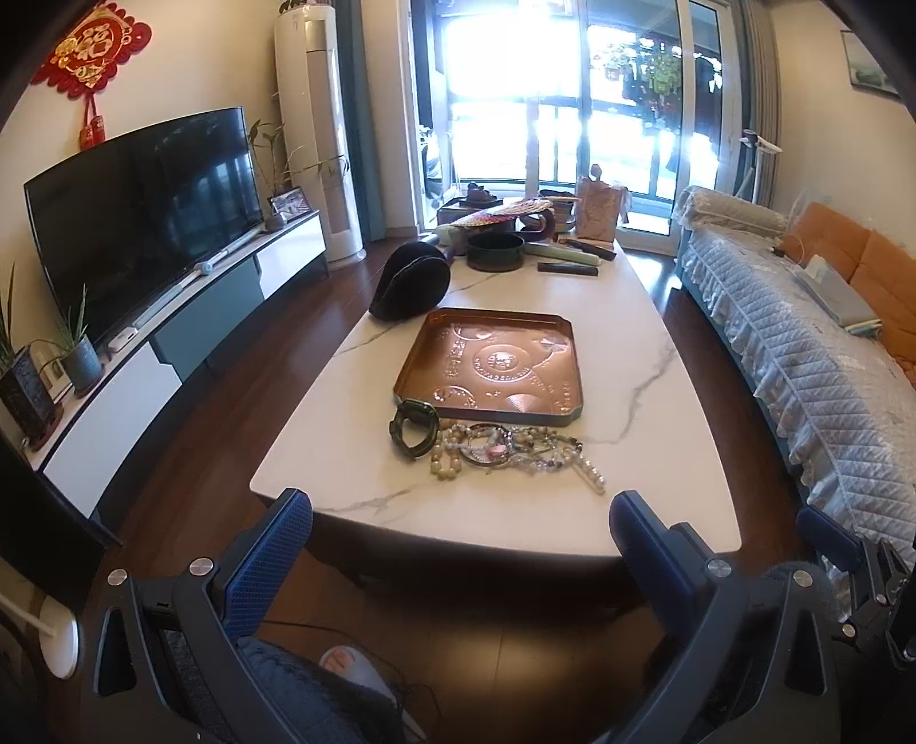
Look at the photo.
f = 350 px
how far is it the empty copper tray at x=493, y=364 to the black pouch at x=410, y=284
Answer in inches. Number only.
=> 8.1
Determine the physical width of the dark round tin. Answer in inches. Number only.
=> 5.4
The white marble table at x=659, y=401 or the black pouch: which one is nearer the camera?
=> white marble table
Identify whichever of the empty copper tray and the TV cabinet lies farther from the camera.
=> TV cabinet
So how far away from us is the dark round tin in this picture? Answer in inches. Number only.
=> 30.4
